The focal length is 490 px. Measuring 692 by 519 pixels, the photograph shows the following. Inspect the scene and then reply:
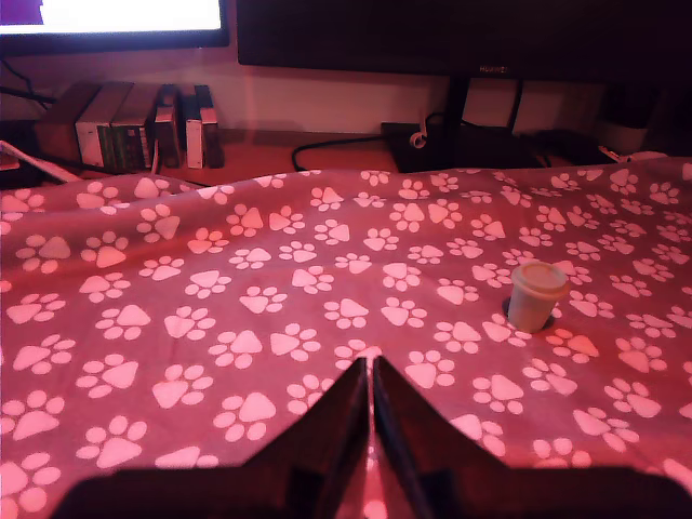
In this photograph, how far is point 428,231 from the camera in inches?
16.31

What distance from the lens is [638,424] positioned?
0.876 feet

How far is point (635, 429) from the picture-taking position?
0.260 meters

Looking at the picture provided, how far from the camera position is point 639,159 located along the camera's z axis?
0.567m

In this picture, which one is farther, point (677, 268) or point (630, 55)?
point (630, 55)

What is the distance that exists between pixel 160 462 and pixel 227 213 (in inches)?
8.22

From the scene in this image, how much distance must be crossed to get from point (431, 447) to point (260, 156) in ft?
1.782

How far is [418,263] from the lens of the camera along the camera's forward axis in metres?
0.375

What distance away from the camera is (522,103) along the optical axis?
683 mm

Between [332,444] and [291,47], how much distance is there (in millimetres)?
497

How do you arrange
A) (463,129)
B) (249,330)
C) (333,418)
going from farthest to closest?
(463,129)
(249,330)
(333,418)

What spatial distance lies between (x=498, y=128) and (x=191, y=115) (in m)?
0.417

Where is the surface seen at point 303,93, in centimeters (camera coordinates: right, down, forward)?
(-6.1, -22.6, 64.8)

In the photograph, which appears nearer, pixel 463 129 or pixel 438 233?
pixel 438 233

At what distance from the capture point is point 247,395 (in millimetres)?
260

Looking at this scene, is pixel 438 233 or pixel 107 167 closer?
pixel 438 233

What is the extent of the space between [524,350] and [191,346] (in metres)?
0.204

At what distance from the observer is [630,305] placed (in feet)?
1.169

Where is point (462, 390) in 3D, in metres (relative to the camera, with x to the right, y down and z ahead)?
(0.064, 0.072, 0.277)

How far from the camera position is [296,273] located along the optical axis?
35.1 cm

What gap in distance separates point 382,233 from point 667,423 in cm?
23.0

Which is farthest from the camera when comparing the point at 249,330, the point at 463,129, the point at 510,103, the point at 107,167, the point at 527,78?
the point at 510,103

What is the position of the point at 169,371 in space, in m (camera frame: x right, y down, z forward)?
(-0.099, 0.059, 0.269)
